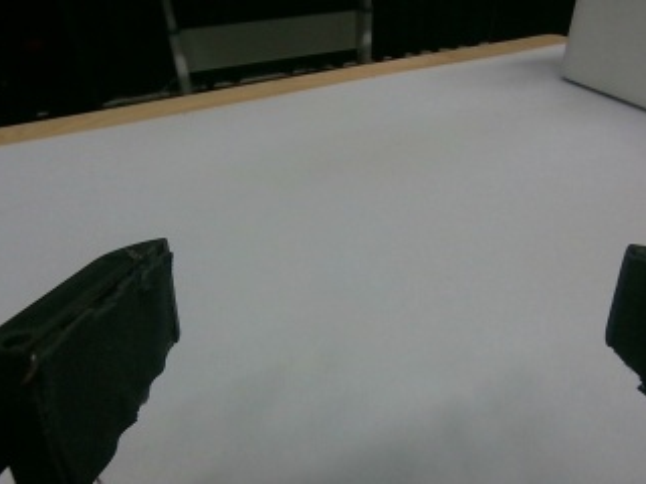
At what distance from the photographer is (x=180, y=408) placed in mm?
177

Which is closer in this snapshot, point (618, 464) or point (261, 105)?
point (618, 464)

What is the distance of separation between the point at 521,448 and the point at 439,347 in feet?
0.169

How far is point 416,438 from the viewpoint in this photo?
0.533 ft

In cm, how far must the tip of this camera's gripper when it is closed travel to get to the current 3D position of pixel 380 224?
15.4

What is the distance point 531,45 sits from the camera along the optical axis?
0.585m

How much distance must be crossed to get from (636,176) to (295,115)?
0.275m

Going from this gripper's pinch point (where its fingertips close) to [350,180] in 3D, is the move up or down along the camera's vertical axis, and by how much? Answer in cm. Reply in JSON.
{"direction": "up", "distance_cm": 5.1}

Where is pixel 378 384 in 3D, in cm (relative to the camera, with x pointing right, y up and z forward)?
(2.3, -5.9, 18.1)

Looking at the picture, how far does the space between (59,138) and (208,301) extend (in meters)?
0.246

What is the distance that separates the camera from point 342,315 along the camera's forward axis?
21.1 centimetres

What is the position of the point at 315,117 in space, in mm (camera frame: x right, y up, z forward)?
(-6, 110, 390)

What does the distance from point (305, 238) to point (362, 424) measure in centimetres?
11.8

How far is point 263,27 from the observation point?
1657mm

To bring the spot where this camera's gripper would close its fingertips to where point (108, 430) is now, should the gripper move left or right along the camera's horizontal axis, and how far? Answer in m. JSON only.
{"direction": "left", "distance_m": 0.050}

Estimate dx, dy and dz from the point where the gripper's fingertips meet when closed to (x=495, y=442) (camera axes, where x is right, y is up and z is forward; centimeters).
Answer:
(4.8, -6.7, 4.7)

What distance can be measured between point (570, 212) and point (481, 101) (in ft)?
0.607

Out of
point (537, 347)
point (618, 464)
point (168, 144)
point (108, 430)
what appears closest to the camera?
point (108, 430)

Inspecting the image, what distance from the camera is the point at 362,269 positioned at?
0.771 feet

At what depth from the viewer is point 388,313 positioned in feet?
0.692

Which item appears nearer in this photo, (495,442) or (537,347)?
(495,442)

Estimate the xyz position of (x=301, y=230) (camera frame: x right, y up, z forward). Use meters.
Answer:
(-0.012, 0.007, 0.263)

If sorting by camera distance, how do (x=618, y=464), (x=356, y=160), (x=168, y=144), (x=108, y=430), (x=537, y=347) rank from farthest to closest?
(x=168, y=144), (x=356, y=160), (x=537, y=347), (x=618, y=464), (x=108, y=430)

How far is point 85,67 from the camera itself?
1.535 meters

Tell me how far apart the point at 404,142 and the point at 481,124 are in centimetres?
7.9

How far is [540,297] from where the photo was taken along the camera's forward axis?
0.702 feet
